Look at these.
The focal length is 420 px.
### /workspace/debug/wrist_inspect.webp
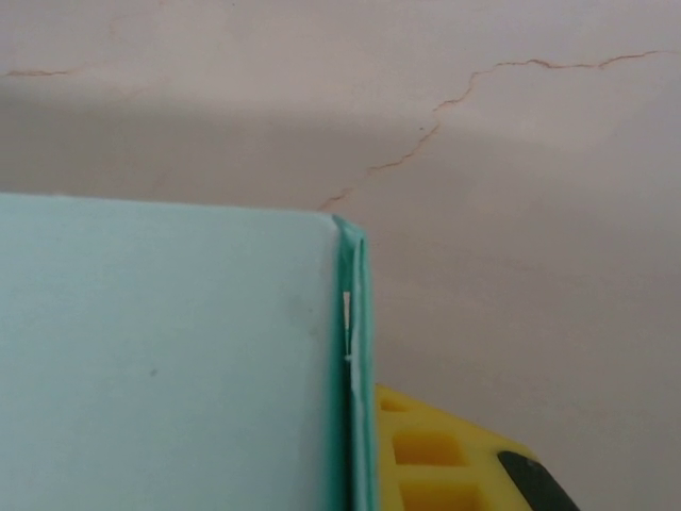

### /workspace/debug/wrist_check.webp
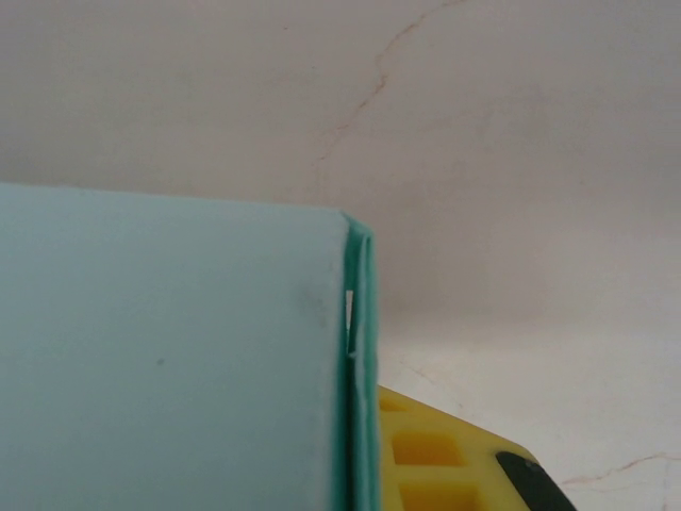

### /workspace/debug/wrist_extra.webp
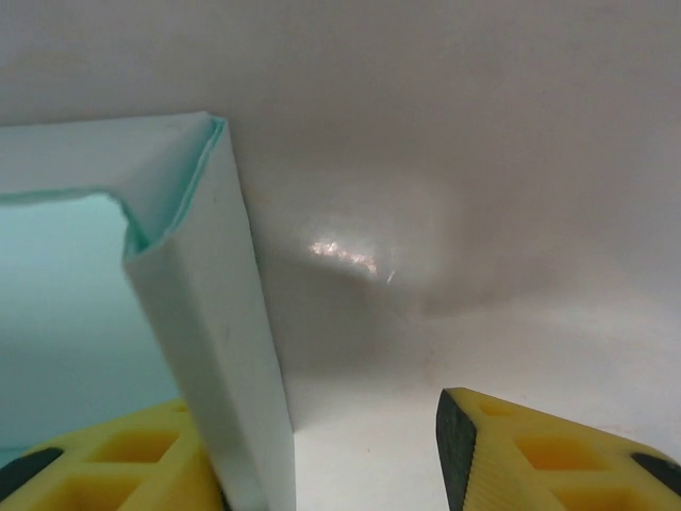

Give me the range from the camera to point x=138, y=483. About 0.06 m from the camera.
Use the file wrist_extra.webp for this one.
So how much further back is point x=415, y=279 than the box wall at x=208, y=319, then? The gap is 0.05 m.
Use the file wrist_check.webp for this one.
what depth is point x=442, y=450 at The camera is 0.07 m from point x=442, y=450.
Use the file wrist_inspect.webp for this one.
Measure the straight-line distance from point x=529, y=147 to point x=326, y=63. Around 0.08 m, point to point.
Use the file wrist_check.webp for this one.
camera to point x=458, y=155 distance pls Depth: 0.14 m.
